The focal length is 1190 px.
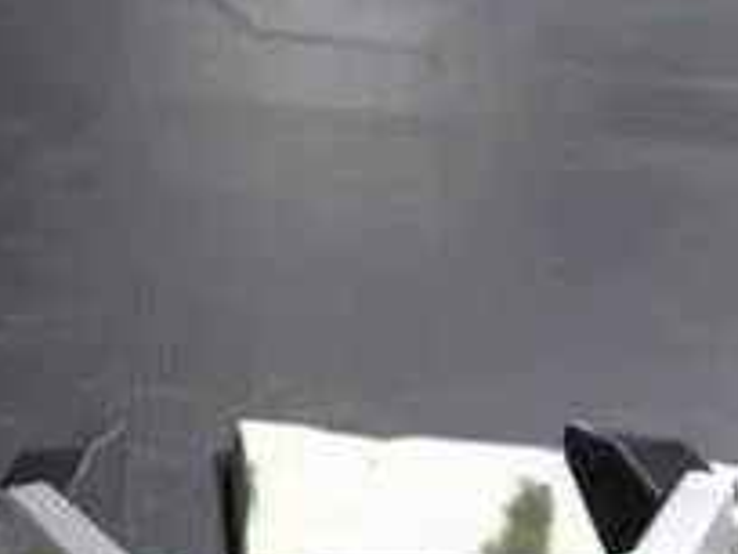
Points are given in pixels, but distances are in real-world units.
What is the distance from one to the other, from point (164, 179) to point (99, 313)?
0.046 metres

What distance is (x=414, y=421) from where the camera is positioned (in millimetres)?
247

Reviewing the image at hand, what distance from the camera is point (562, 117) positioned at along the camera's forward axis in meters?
0.335

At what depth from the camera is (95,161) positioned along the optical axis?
0.933ft

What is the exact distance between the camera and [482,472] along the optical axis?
23.5 centimetres

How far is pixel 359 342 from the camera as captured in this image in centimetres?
26.0

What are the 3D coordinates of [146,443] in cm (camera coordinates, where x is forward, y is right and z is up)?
(22.9, -4.3, -3.1)

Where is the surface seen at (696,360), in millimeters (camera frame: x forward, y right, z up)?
(276, 74, -18)

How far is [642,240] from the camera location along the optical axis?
30.3cm

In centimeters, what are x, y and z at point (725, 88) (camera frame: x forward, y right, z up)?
(36.2, 10.7, 5.7)

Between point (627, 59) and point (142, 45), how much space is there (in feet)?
0.484

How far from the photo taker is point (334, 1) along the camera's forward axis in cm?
35.6

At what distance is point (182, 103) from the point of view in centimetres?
30.7

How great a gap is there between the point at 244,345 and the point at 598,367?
0.259 feet

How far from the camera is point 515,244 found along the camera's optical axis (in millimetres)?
293

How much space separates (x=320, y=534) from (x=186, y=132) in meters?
0.121

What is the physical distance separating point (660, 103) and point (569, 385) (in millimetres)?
123
